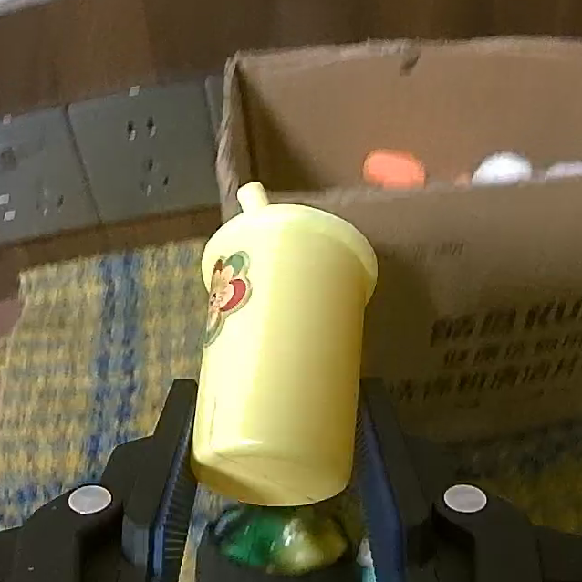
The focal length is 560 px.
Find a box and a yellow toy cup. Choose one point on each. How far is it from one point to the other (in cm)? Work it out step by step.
Box: at (543, 298), depth ≈ 19.1 cm
Yellow toy cup: at (289, 274), depth ≈ 11.2 cm
Gap in the image plane ≈ 9.6 cm
Depth gap = 19.1 − 11.2 = 7.9 cm
Straight-line distance = √(gap in the image plane² + depth gap²) = √(9.6² + 7.9²) = 12.4 cm
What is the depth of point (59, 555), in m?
0.062
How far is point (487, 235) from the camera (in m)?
0.172
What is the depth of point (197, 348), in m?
0.327
